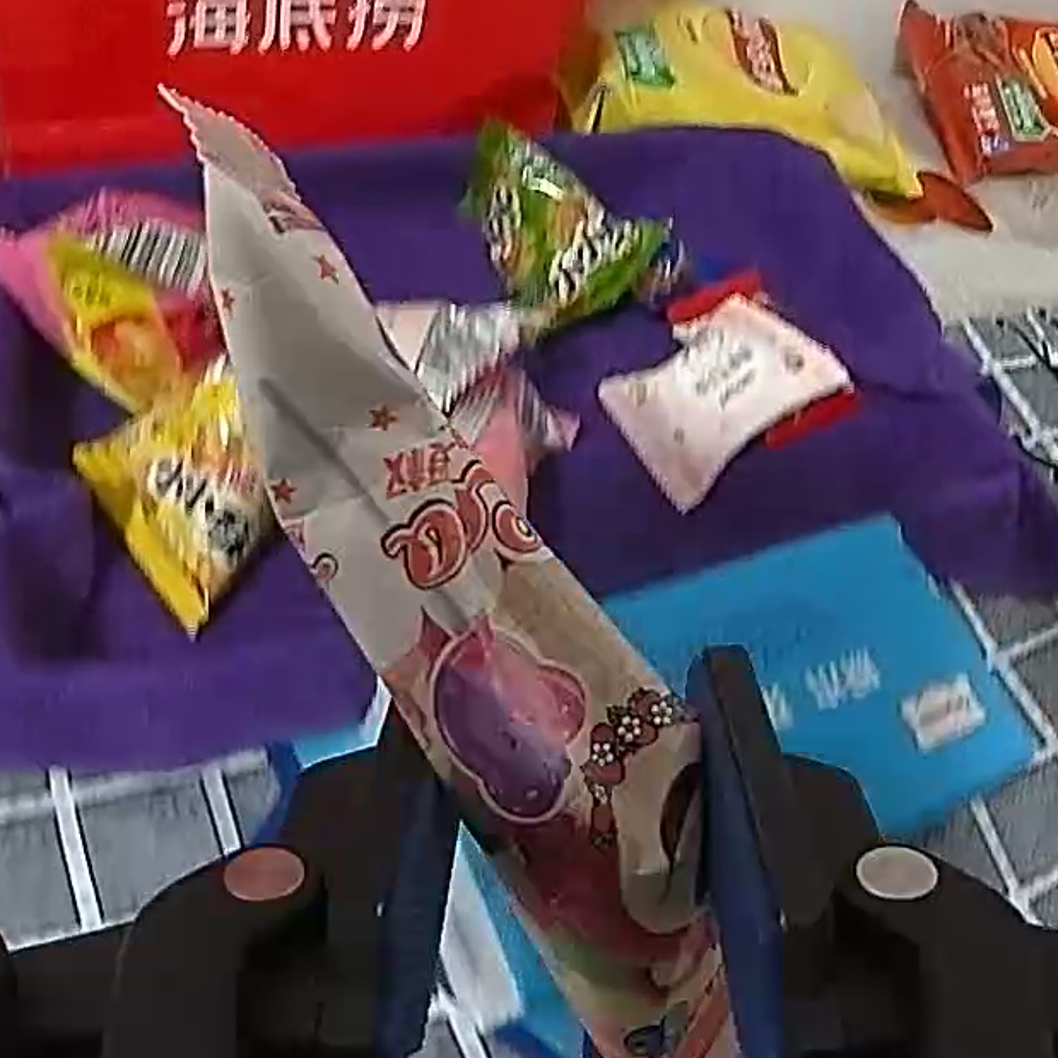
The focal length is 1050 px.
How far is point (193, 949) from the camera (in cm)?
6.6
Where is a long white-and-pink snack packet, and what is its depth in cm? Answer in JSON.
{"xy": [568, 752], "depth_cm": 10.0}
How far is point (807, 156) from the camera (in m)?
0.448
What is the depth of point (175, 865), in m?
0.237
